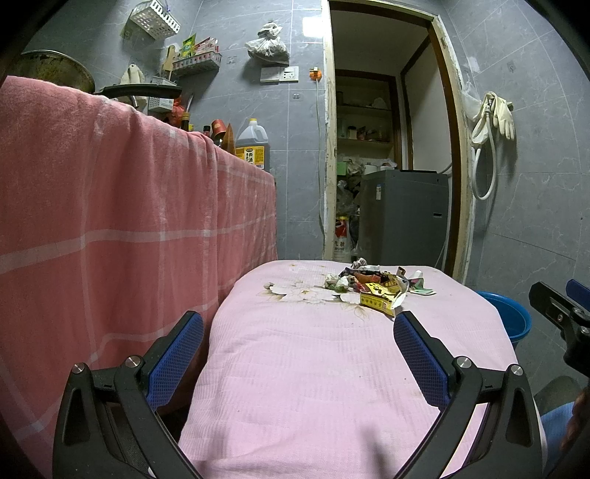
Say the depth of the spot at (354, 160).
About 205.8 cm.
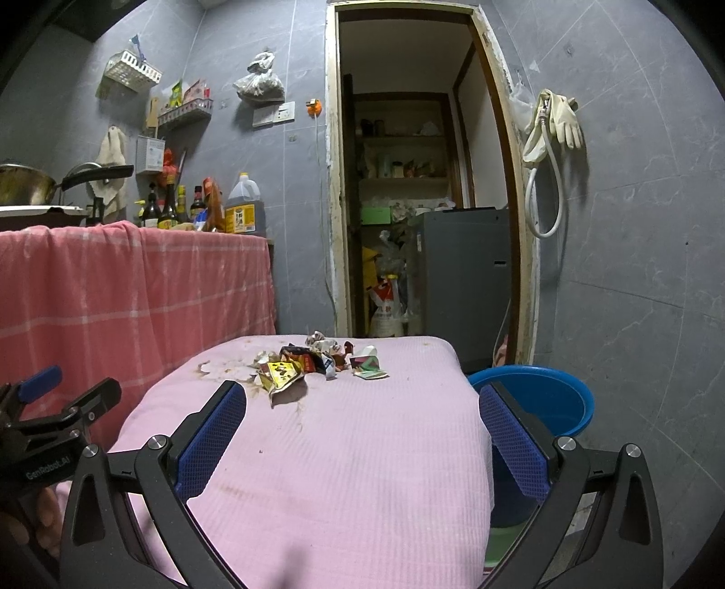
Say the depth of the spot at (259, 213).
About 88.1 cm.
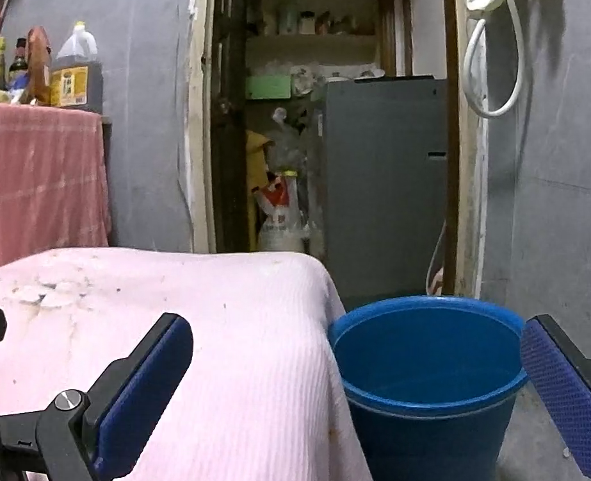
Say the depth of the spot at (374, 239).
About 136.2 cm.
